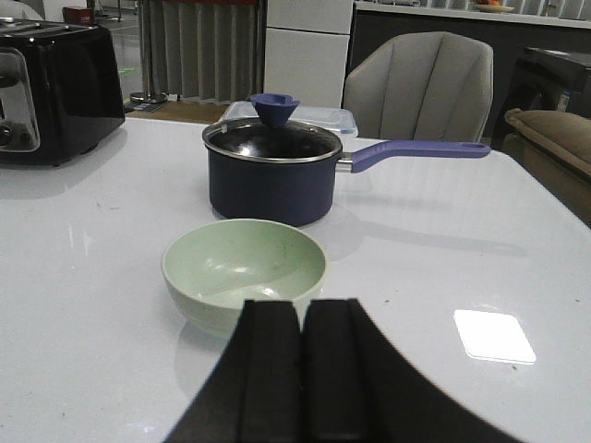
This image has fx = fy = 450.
Q: Tell me the distance from the camera to the spot at pixel (334, 265).
A: 0.485 meters
Q: Tell me the distance from the camera to the spot at pixel (418, 329).
A: 0.400 meters
Q: Tell me the distance from the camera to the spot at pixel (407, 421).
A: 0.071 meters
Q: Tell me the distance from the camera to the spot at pixel (369, 113).
A: 1.611 meters
Q: Tell me the distance from the camera to the spot at pixel (23, 422).
A: 0.289 meters
